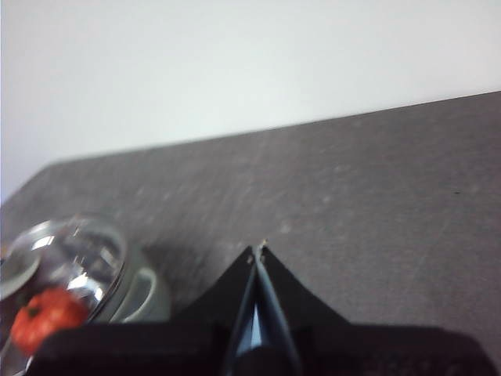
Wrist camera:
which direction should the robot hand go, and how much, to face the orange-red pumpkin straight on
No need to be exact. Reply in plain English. Lining the jaws up with the orange-red pumpkin requires a translation of 23 cm to the left and 20 cm down.
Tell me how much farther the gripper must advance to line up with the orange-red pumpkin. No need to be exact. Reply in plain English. Projected onto the approach axis, the distance from the fingertips to the orange-red pumpkin comes to 20 cm.
